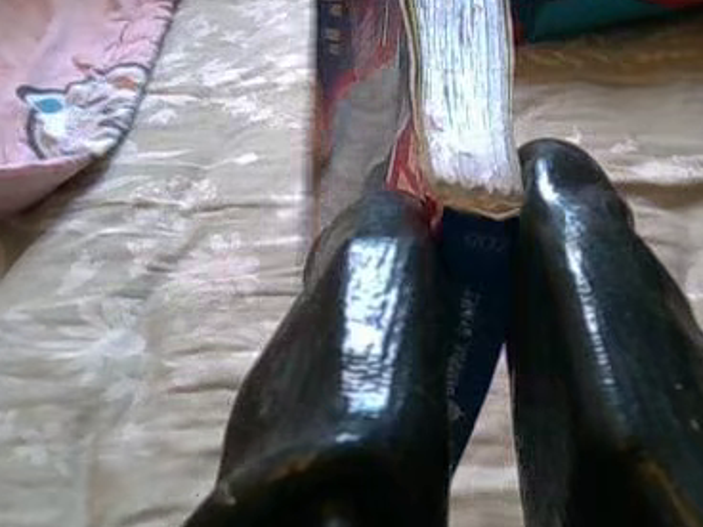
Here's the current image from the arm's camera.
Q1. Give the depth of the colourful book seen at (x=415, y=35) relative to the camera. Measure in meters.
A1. Around 0.097 m

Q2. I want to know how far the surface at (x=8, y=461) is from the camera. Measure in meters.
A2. Around 0.528 m

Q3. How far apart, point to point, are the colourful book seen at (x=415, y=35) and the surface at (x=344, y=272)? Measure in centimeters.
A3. Around 4.1 cm

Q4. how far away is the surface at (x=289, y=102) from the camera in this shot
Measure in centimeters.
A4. Around 84.3 cm

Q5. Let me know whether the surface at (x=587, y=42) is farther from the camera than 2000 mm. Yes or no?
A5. No

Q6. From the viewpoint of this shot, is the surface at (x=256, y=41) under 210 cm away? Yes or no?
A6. Yes

